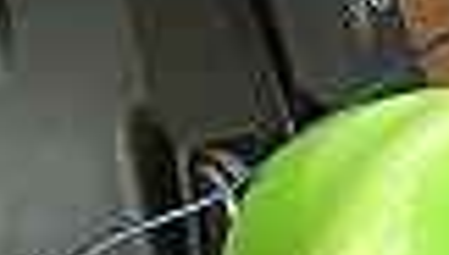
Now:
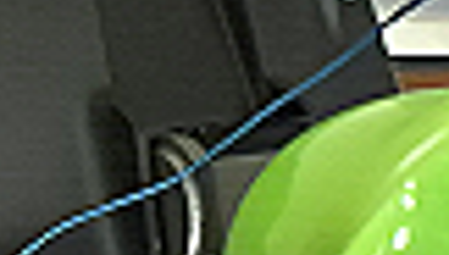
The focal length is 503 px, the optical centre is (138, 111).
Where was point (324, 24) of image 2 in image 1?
[357, 36]
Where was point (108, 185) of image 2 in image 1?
[149, 200]
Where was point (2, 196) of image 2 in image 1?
[47, 213]
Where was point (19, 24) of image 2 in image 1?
[59, 44]
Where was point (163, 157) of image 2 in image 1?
[203, 173]
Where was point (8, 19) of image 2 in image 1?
[48, 39]
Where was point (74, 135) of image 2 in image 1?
[115, 152]
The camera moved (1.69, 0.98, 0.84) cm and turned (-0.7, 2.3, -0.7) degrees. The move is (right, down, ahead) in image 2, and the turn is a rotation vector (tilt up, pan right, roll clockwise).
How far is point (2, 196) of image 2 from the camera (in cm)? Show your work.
In image 1: (47, 213)
Lens distortion: small
Without the rotation = (47, 213) rotated by (0.7, -2.3, 0.7) degrees = (25, 206)
Disparity in x = 25 - 2 = 23 px
Pixels from centre = 25 - 138 = -113 px
Depth = (focal length * move right - pixels from centre * move ahead) / disparity = (503 * 1.69 - (-113) * 0.84) / 23 = (850.07 - (-94.92)) / 23 = 944.99 / 23 = 41.1 cm
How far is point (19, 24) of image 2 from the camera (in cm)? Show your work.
In image 1: (59, 44)
Lens distortion: small
Without the rotation = (59, 44) rotated by (0.7, -2.3, 0.7) degrees = (39, 36)
Disparity in x = 39 - 19 = 20 px
Pixels from centre = 39 - 138 = -99 px
Depth = (focal length * move right - pixels from centre * move ahead) / disparity = (503 * 1.69 - (-99) * 0.84) / 20 = (850.07 - (-83.16)) / 20 = 933.23 / 20 = 46.7 cm
